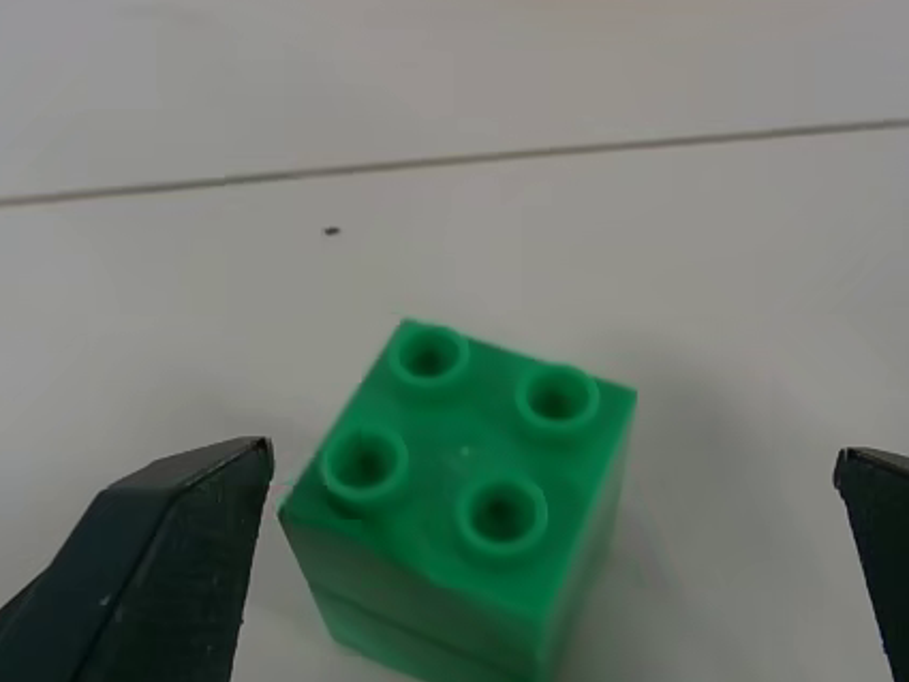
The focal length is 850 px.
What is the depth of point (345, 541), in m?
0.10
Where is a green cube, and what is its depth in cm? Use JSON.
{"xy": [452, 507], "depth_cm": 9.9}
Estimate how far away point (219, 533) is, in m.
0.09
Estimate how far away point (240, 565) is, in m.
0.09
